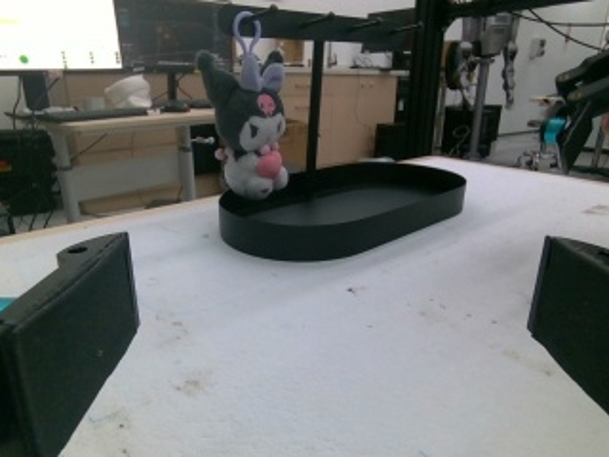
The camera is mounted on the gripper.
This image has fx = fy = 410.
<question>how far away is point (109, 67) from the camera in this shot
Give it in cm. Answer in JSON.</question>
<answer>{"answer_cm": 161}</answer>
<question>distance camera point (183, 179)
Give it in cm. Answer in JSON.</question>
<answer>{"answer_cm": 210}</answer>
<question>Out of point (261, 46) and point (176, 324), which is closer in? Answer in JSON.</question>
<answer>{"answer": "point (176, 324)"}</answer>
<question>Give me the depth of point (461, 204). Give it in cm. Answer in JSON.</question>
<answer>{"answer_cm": 45}</answer>
